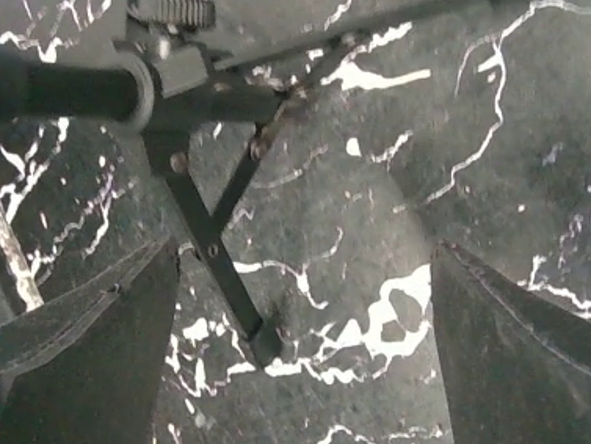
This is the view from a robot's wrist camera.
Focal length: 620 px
How far away from the viewer does the surface at column 557, row 320 sit?
9.4 cm

If you measured from the camera, would the surface at column 493, row 203 or the surface at column 505, row 429 be closer?
the surface at column 505, row 429

Measure how far the surface at column 505, row 429 and the surface at column 435, row 178 are from each other.
13.0 cm

what is distance of the surface at column 306, row 116 to the camera
23.8 cm

Judging from the image, how far is the surface at column 276, row 63 from the surface at column 557, row 320?
17.4 cm

Please tell me the depth of the surface at column 435, row 178 as seen from the camera.
21.5 cm

What's the range from the camera to the surface at column 276, row 63?
24.1 cm

What's the camera's distance to the surface at column 314, row 291?
24.5 cm

